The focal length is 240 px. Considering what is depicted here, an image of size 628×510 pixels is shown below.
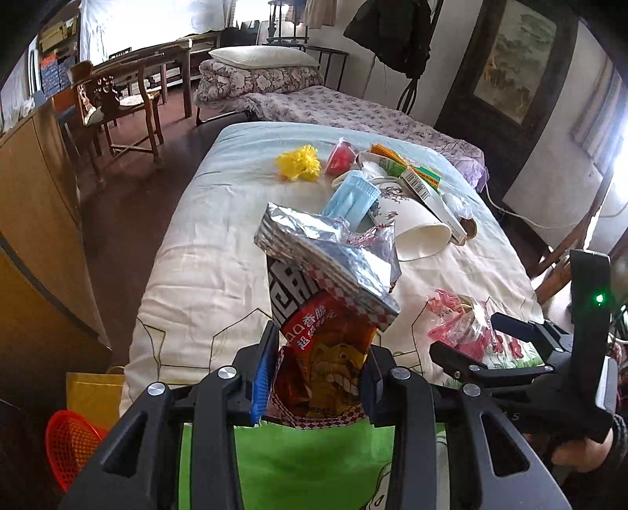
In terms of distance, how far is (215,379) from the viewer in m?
0.07

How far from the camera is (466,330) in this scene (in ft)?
0.52

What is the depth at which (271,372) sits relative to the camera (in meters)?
0.09

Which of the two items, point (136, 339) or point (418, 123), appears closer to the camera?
point (136, 339)

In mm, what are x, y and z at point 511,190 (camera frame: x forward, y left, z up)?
(1048, -1184, 463)

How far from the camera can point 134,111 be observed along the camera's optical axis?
739 mm

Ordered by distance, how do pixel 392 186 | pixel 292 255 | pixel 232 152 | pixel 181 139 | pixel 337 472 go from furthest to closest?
pixel 181 139
pixel 232 152
pixel 392 186
pixel 337 472
pixel 292 255

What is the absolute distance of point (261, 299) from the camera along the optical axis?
187mm

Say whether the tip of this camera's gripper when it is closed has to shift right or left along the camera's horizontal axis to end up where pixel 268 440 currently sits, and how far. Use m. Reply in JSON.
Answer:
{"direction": "left", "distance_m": 0.029}

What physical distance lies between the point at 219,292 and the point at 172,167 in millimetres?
1303

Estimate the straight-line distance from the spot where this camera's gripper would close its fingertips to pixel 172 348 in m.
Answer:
0.11

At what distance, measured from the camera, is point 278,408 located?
0.318ft

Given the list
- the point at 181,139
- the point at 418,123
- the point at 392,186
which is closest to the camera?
the point at 392,186

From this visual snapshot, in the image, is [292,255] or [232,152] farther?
[232,152]

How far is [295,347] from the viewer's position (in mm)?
91

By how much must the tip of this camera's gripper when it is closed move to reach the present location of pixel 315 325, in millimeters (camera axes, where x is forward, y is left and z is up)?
(-43, 0, 13)

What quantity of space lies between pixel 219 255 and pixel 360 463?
200mm

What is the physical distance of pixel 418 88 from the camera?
1.17 meters

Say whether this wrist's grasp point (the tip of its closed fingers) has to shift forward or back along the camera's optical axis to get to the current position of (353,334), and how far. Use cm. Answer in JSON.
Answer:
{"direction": "back", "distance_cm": 4.4}

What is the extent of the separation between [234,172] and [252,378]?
0.893 feet

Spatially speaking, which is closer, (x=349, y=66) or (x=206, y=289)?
(x=206, y=289)

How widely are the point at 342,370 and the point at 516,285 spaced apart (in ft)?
1.02

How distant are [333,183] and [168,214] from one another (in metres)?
0.91

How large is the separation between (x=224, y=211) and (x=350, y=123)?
2.770 feet

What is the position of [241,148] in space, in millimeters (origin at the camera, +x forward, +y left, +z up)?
(321, 111, 177)

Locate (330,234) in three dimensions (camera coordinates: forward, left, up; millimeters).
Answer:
(90, -6, 12)

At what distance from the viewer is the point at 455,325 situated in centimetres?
16.8
